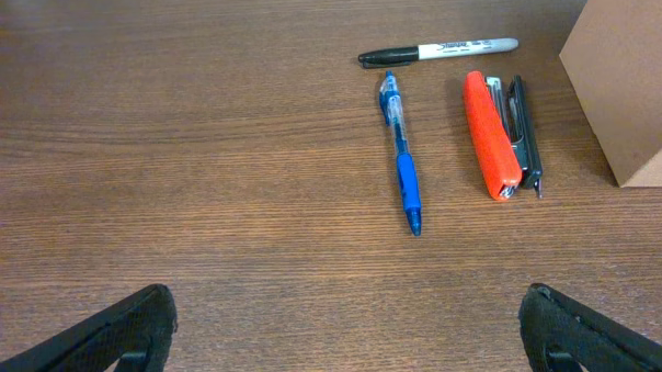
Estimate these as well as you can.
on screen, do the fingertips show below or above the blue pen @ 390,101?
below
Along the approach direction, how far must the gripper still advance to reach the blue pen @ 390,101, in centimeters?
around 19.8 cm
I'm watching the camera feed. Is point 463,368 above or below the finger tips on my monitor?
below
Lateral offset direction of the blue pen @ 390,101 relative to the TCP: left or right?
right
